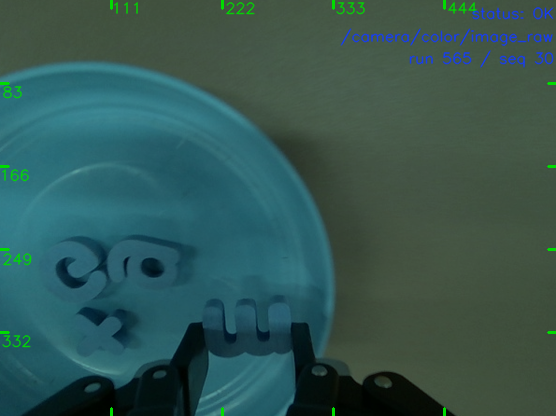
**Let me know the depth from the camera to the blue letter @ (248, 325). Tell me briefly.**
About 14.5 centimeters from the camera.

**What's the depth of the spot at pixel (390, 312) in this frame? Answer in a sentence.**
I'd say 19.1 centimeters.

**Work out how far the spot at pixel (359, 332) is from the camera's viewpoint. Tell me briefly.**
19.2 centimeters.

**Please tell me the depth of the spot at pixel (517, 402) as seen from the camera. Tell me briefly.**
About 20.5 centimeters from the camera.

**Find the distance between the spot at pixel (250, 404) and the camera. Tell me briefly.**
Approximately 18.0 centimeters.

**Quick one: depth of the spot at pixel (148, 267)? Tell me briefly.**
Approximately 17.3 centimeters.

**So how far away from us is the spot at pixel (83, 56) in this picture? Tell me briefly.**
About 15.9 centimeters from the camera.

